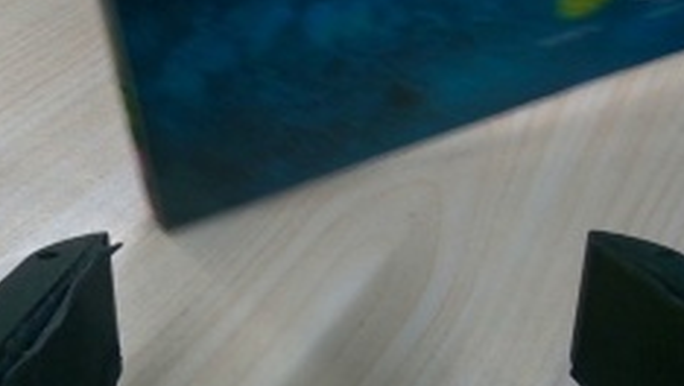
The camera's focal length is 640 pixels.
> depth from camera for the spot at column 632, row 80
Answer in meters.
Around 0.218 m.
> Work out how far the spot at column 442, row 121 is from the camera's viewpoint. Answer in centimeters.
The camera is 16.9 cm from the spot at column 442, row 121.
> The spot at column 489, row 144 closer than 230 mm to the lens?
yes
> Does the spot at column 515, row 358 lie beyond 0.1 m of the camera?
yes
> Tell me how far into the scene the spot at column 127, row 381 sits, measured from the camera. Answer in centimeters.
Approximately 12.1 cm.
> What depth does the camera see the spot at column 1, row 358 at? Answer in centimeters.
Estimated at 6.1 cm.
